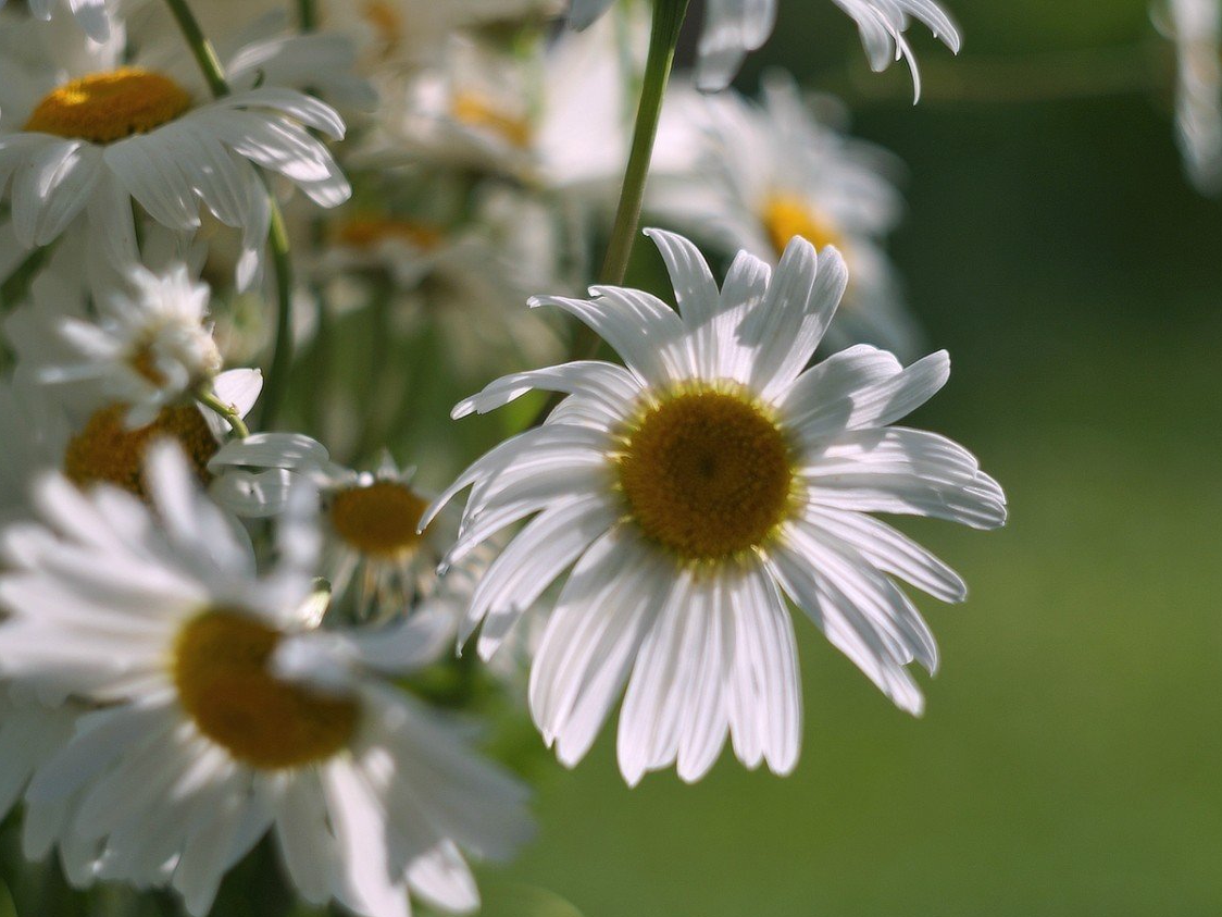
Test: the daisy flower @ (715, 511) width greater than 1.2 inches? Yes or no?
Yes

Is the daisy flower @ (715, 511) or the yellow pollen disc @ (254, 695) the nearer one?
The yellow pollen disc

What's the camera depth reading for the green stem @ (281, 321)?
~8.5 inches

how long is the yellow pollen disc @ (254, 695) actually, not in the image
~0.7 inches

